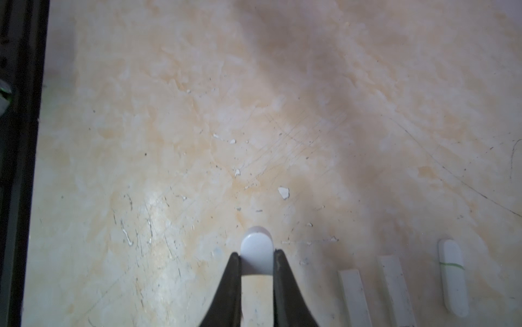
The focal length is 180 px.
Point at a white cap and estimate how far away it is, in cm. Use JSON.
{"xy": [257, 240], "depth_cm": 9.0}
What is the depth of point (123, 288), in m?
0.17
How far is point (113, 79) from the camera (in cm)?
24.2
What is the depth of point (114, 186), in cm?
19.9
